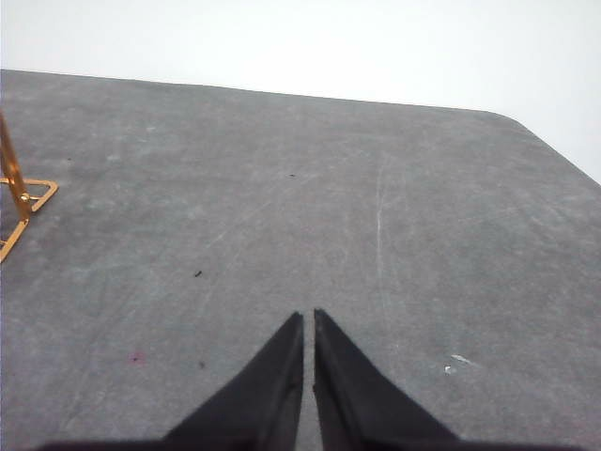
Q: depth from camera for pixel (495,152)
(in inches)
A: Roughly 22.6in.
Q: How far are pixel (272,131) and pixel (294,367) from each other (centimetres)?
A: Roughly 49.1cm.
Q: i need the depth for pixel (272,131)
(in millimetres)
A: Roughly 556mm.
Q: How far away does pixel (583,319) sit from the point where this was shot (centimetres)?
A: Roughly 31.0cm.
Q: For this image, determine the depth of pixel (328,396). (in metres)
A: Roughly 0.090m.
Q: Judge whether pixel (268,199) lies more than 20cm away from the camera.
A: Yep.
